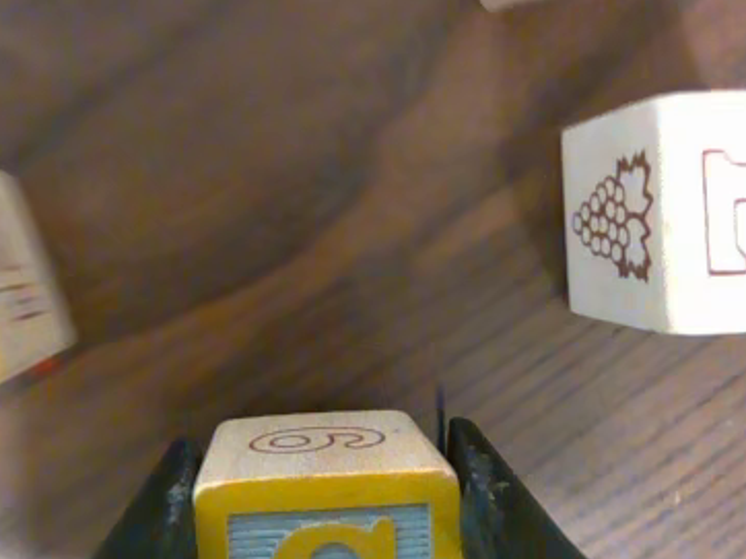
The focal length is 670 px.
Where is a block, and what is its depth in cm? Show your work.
Position in the image: (724, 182)
Edge pixels: (721, 91), (731, 330)
Apparent size = √((731 - 721)² + (330 - 91)²) = 239 px
Actual size ≈ 3.0 cm
Distance = focal length · actual size / apparent size = 670 · 3.0 / 239 = 8.4 cm
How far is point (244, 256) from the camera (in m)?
0.109
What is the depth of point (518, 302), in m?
0.113
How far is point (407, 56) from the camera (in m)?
0.111
